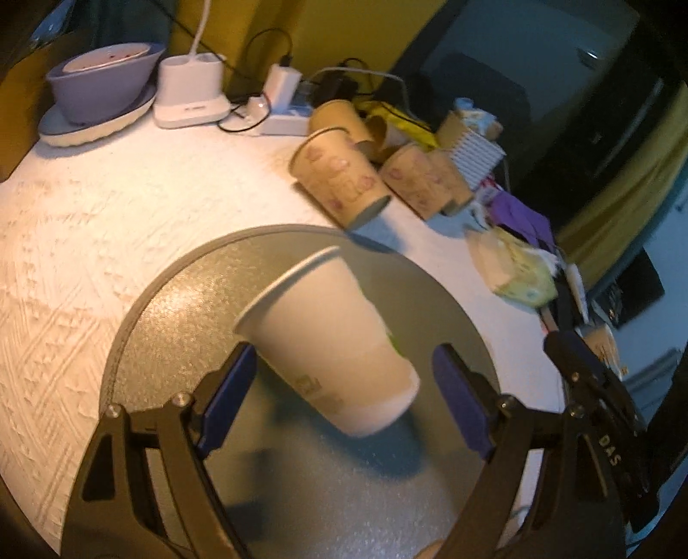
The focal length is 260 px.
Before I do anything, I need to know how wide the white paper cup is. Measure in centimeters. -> 5.5 cm
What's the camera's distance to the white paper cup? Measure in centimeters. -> 10.6 cm
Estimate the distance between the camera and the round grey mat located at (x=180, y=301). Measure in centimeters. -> 14.3 cm
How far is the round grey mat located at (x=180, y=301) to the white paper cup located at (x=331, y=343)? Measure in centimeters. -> 10.5 cm
